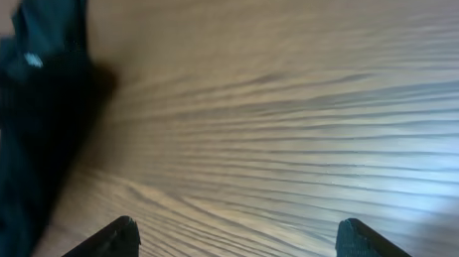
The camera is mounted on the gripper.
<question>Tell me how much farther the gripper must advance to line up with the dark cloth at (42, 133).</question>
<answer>252 millimetres.</answer>
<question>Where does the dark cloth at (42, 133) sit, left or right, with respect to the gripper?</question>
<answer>Left.</answer>
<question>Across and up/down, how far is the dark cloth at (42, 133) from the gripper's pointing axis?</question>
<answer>Left by 224 millimetres and down by 98 millimetres.</answer>
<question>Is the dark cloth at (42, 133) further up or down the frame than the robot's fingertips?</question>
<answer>Up.</answer>
